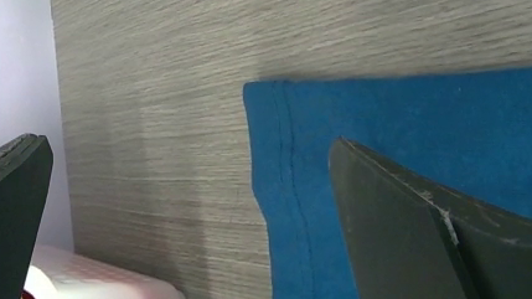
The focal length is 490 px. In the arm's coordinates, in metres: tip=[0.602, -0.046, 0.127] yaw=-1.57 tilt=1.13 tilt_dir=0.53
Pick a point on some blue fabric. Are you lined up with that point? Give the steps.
Blue fabric: at (506, 138)
Where the gripper would land if it went straight down: (358, 131)
Gap right in the image ≈ 0.059 m
Gap up in the image ≈ 0.001 m
Image right, in the arm's axes = (cos(yaw), sin(yaw)) = (cos(-1.57), sin(-1.57)) = (0.001, -1.000)
Image up, in the arm's axes = (-sin(yaw), cos(yaw)) = (1.000, 0.001)
Move = gap right × image right + gap up × image up = 0.059 × (0.001, -1.000) + 0.001 × (1.000, 0.001) = (0.001, -0.059) m
Goal = tip + move = (0.602, -0.046) + (0.001, -0.059) = (0.603, -0.105) m
Length of the move = √(0.001² + (-0.059)²) = 0.059 m
Lined up (within 0.02 m)? 0.059 ≥ 0.02, so no
